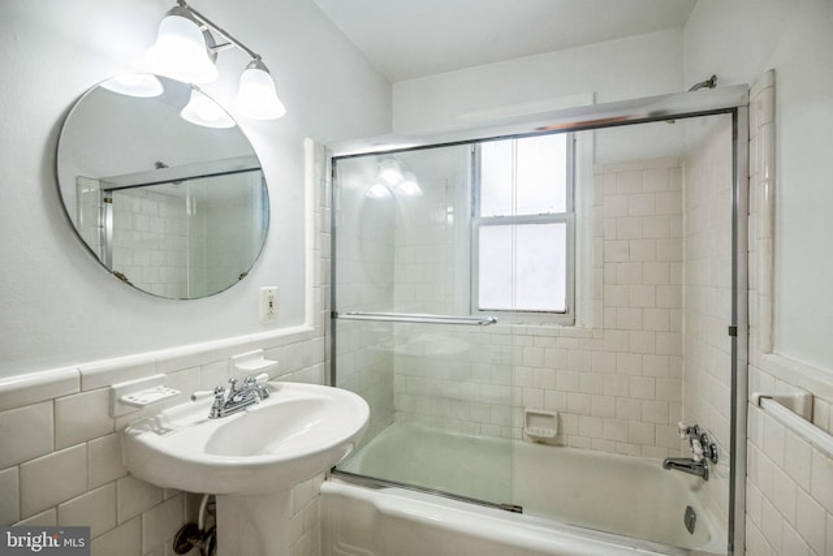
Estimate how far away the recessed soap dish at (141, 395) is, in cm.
81.5
